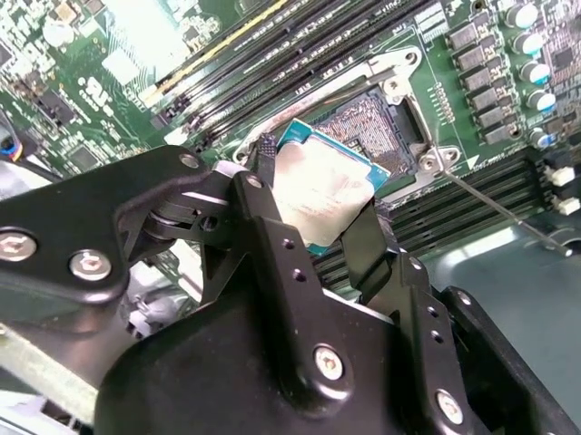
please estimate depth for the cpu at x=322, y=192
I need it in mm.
145 mm
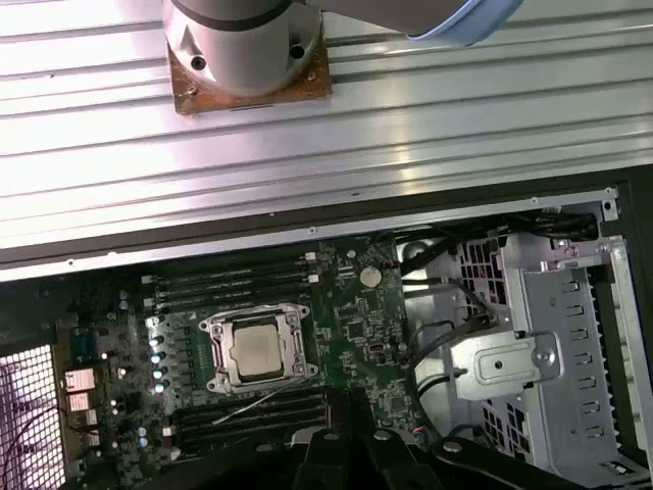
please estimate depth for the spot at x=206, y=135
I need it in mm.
325 mm
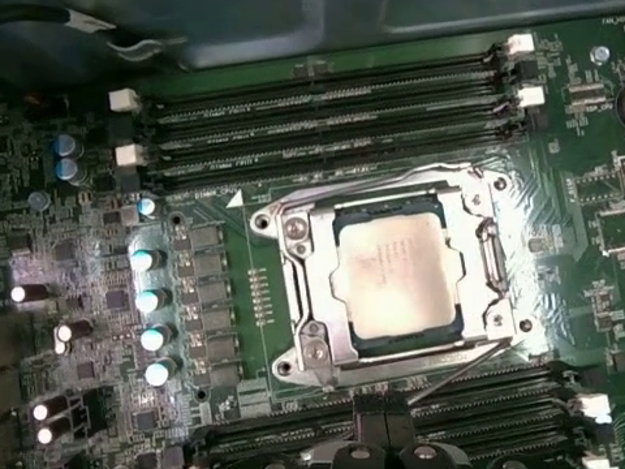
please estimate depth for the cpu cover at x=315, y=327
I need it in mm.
195 mm
